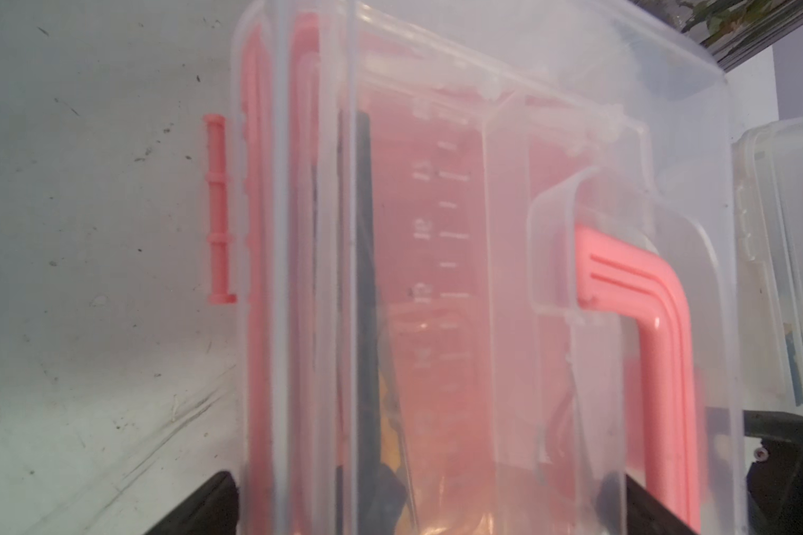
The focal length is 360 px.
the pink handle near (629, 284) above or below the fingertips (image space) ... above
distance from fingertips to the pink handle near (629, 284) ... 0.07 m
